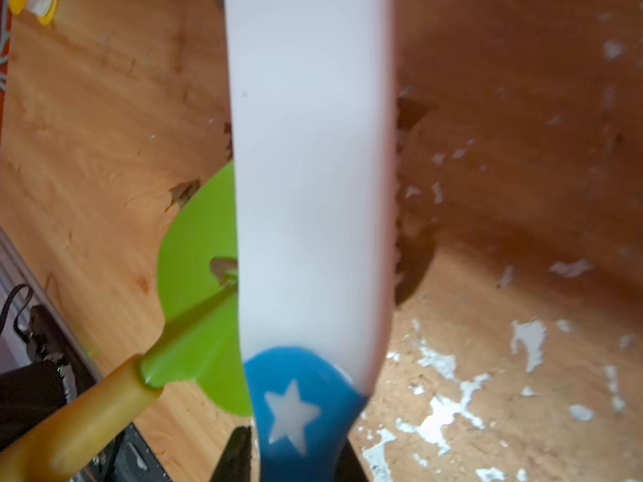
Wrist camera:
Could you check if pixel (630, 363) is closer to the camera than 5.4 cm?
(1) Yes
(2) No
2
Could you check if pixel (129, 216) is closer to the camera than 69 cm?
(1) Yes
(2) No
1
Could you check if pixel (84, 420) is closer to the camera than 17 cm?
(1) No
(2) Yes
2
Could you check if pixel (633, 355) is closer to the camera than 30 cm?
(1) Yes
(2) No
1
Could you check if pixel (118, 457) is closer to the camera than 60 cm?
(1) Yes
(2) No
1
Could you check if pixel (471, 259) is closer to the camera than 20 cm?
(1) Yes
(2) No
1
